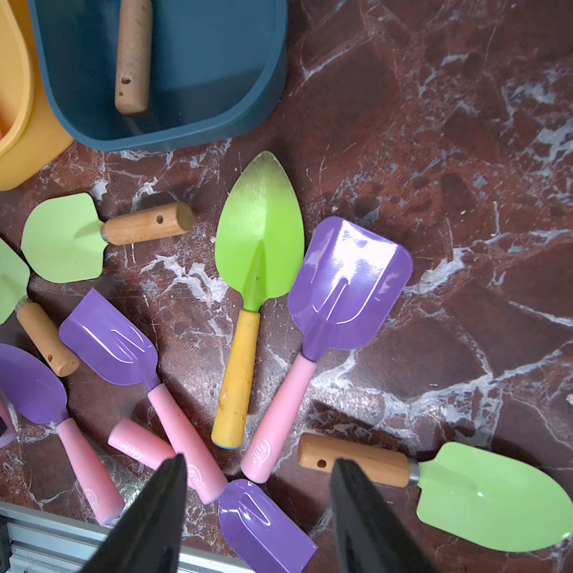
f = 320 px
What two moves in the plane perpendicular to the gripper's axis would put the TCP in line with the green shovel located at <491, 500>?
17.2 cm right and 14.8 cm down.
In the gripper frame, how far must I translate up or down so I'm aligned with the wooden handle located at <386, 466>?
12.8 cm down.
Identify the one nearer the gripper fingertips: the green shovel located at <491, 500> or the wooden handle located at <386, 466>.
The wooden handle.
